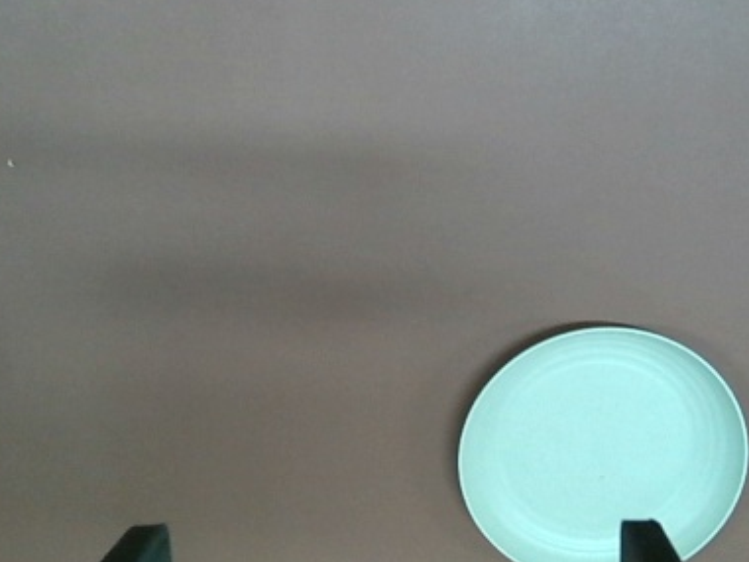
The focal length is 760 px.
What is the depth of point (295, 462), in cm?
63.0
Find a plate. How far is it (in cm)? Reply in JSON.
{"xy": [606, 427], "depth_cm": 60.6}
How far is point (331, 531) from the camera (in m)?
0.646
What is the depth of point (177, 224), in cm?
58.0
